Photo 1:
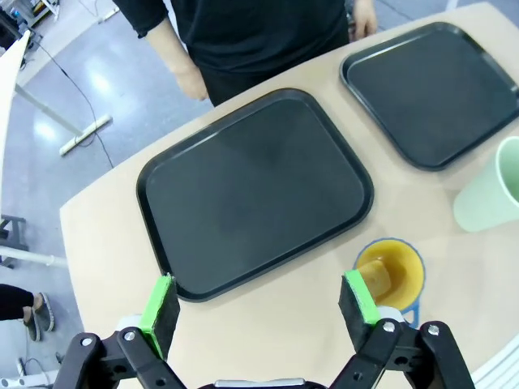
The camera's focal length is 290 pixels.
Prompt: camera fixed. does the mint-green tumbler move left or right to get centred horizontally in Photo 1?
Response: left

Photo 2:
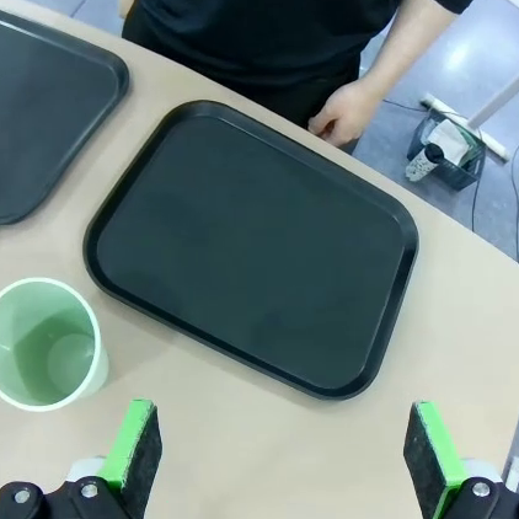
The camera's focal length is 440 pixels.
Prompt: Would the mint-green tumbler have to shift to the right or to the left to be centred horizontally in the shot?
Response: right

